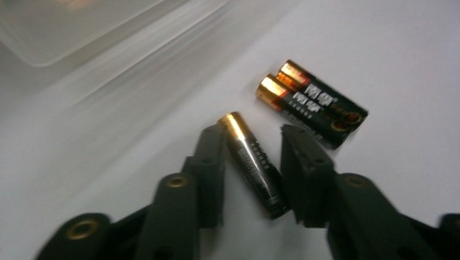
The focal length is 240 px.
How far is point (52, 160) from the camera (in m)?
0.105
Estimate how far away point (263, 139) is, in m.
0.121
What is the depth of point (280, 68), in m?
0.128
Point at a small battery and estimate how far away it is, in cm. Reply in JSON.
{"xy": [260, 173], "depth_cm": 9.2}
